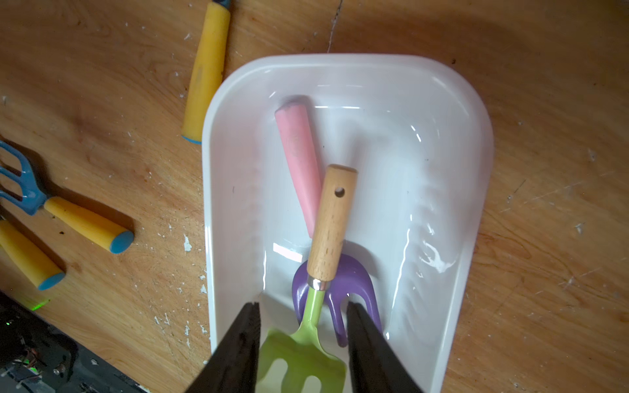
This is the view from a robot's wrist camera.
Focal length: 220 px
The range offset of the point at (x=171, y=115) beyond the pink-handled purple fork at (x=299, y=160) is 0.046 metres.
The depth at the rake at (x=332, y=221) is 0.154 metres.
The range from the camera to the white storage box at (x=218, y=170) is 0.158 metres.
The depth of the point at (x=313, y=38) is 0.177 metres.
The Euclidean distance from the rake at (x=332, y=221) to the white storage box at (x=218, y=170) measures 0.088 metres.
The distance separating the point at (x=313, y=38) and the pink-handled purple fork at (x=299, y=160) is roughly 0.093 metres.
